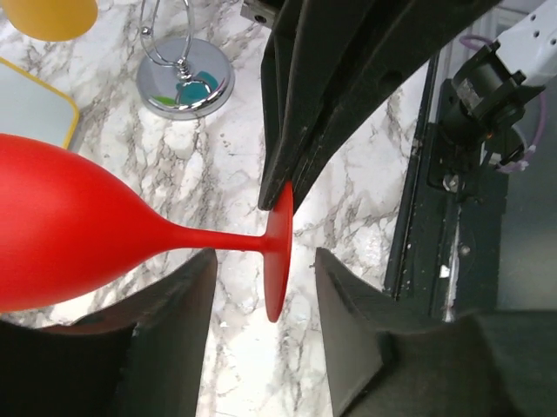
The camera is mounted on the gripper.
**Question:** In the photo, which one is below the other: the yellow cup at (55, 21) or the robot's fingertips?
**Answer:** The robot's fingertips

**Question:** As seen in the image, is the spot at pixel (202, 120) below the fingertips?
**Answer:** Nope

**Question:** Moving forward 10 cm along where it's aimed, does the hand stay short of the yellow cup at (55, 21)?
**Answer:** Yep

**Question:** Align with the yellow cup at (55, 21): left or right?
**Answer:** Left

